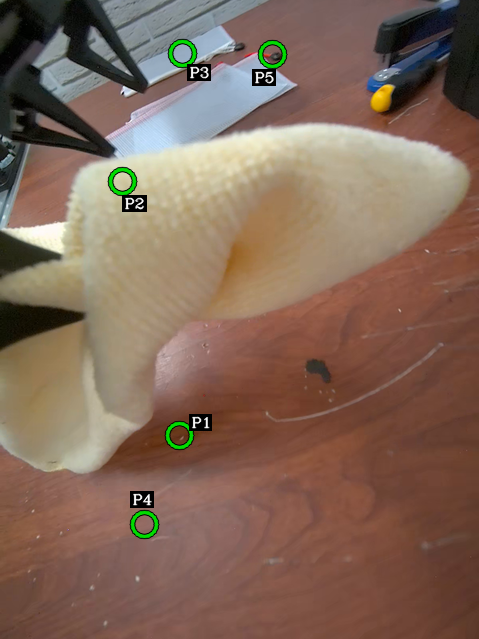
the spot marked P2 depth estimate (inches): 2.2
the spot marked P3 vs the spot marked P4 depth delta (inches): 14.8
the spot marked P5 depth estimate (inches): 16.5
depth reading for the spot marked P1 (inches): 7.6
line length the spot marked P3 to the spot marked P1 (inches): 30.3
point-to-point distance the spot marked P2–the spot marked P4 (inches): 7.8
